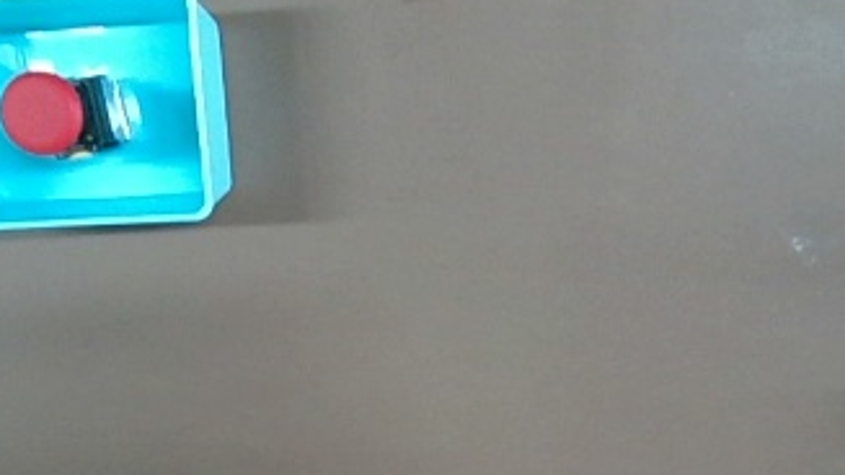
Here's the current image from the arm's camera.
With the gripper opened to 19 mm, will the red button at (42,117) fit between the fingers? Nope.
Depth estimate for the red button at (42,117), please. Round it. Roughly 46 cm.
